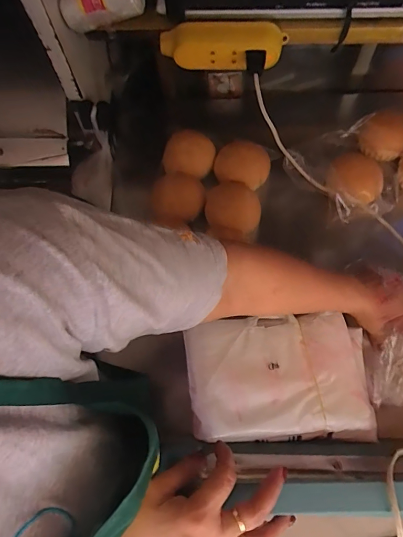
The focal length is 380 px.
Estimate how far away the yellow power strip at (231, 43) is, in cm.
54.2
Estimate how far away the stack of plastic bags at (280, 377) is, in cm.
46.8
